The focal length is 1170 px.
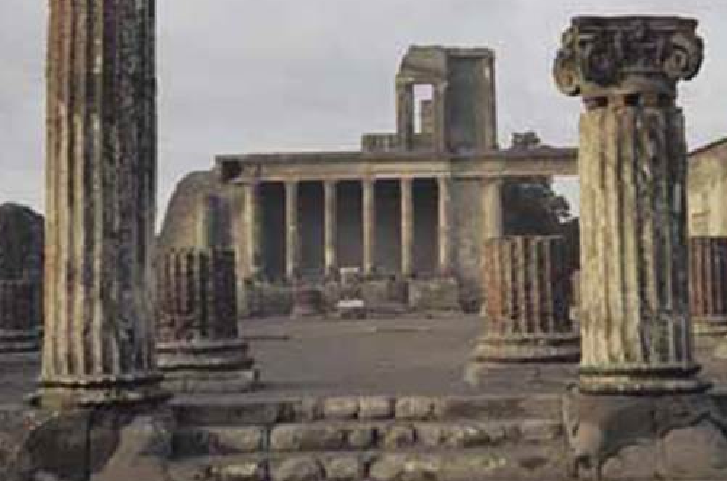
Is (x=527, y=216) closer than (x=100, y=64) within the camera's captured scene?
No

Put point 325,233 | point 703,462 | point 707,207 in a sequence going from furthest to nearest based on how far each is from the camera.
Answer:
point 325,233
point 707,207
point 703,462

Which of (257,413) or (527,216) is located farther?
(527,216)

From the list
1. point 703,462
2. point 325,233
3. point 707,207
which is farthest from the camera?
point 325,233

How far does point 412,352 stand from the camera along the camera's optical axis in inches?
678

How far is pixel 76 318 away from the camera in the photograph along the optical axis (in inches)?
333

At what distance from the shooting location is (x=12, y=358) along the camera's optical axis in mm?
16112

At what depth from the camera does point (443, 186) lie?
135 ft

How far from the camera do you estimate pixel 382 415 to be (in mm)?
9468

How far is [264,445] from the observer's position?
8936 mm

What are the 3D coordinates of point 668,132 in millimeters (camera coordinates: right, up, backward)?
(2280, 809, -8685)

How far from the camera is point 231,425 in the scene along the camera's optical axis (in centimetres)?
925

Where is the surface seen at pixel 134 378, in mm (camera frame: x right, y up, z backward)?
(-1646, -992, -8540)

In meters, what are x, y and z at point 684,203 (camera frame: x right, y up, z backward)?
(2.40, 0.28, -8.73)

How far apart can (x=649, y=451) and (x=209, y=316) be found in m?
5.63

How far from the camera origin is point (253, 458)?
866 centimetres

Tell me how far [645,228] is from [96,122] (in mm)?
4072

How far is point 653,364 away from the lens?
8607 millimetres

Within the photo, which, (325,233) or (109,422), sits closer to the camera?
(109,422)

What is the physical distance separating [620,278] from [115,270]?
3.68 metres

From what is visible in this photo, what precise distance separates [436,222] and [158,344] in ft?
106

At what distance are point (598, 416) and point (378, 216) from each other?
37.9 meters

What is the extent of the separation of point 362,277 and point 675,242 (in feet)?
99.3
